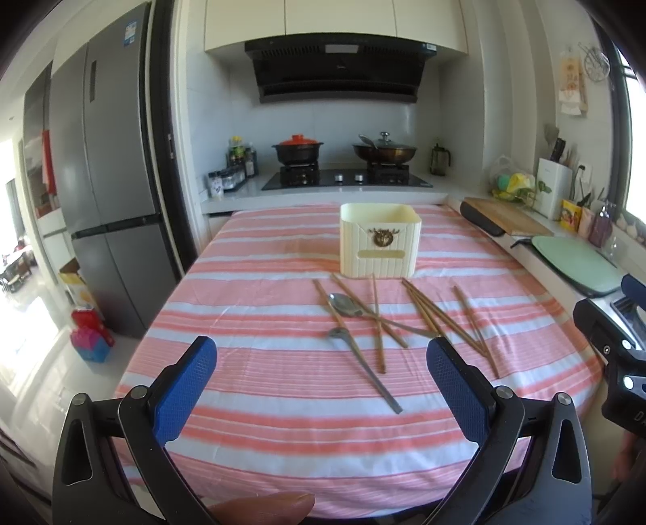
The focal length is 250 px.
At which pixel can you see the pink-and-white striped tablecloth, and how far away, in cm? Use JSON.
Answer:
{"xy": [258, 363], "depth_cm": 33.3}

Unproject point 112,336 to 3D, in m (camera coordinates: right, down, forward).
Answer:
(-1.466, 0.483, 1.244)

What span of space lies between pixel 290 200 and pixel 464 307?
71.4cm

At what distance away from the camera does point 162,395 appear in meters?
0.06

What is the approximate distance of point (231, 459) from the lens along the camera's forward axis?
204 mm

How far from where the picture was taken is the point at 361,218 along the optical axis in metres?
0.56

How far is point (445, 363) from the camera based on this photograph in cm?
8.7

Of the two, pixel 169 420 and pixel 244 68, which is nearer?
pixel 169 420

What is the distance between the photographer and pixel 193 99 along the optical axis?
0.74m

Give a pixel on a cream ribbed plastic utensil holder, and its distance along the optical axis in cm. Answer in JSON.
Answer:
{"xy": [379, 246], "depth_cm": 46.9}

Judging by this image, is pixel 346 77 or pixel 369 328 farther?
pixel 346 77

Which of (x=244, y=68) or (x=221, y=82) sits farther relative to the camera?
(x=244, y=68)

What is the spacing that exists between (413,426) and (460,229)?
2.175 ft

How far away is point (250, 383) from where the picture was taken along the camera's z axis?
30.2 cm

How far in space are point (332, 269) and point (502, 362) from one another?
0.39 meters

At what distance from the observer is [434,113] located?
1197 millimetres

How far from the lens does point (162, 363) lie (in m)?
0.32

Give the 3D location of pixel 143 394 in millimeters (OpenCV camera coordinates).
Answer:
(-61, 44, 61)

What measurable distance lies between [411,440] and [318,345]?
19.6cm
